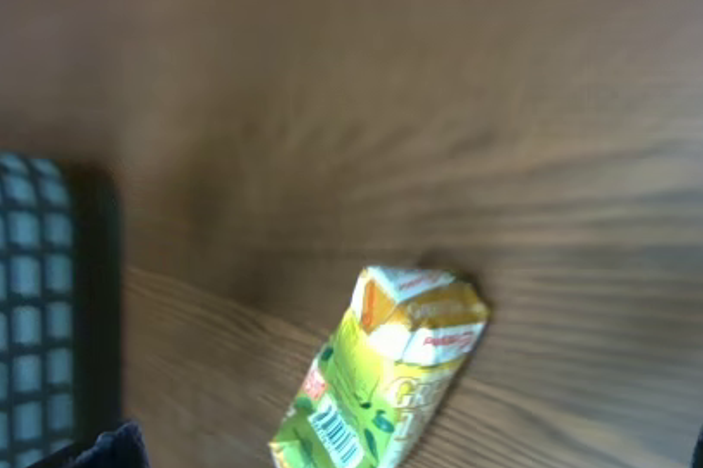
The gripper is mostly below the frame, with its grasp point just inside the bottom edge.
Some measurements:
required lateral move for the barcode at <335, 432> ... left
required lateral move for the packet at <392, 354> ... left
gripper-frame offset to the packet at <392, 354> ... left: 1 cm, down: 7 cm and forward: 13 cm
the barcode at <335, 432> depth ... 27 cm
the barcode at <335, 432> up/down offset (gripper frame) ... down: 12 cm
